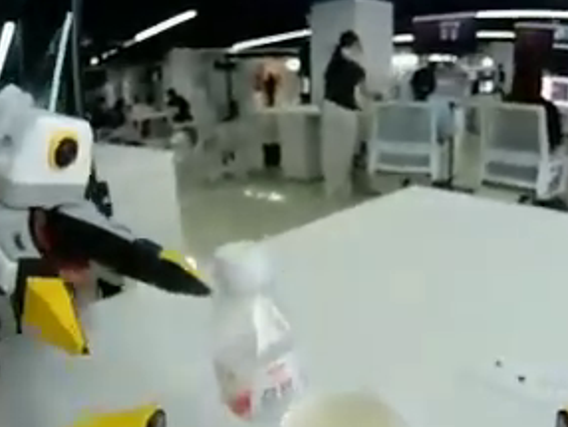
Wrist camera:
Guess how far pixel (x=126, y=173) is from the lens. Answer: Approximately 72 inches.
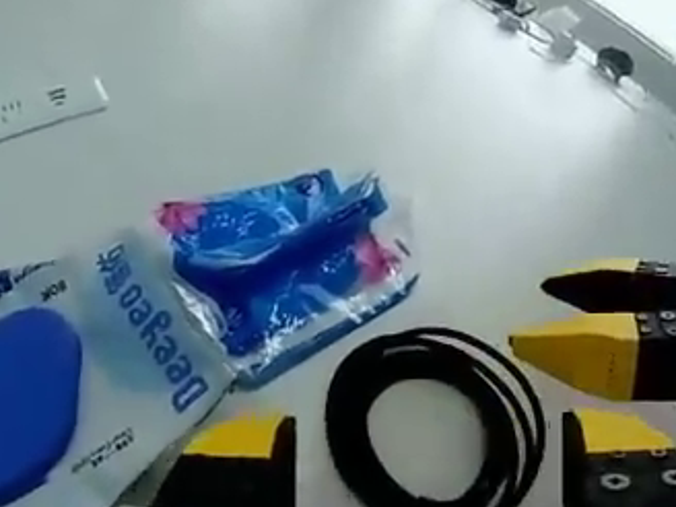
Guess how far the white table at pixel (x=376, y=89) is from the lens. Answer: Approximately 17 inches.
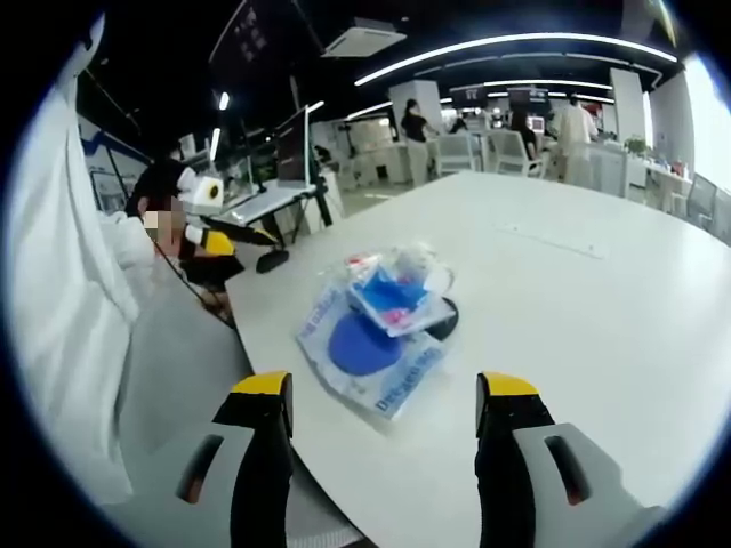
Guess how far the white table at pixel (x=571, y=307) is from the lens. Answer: Approximately 11 inches.
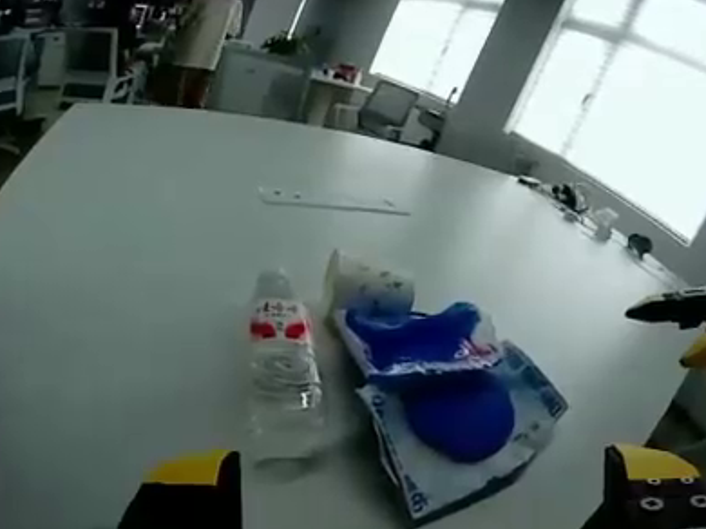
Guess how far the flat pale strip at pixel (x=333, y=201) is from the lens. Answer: Approximately 26 inches.
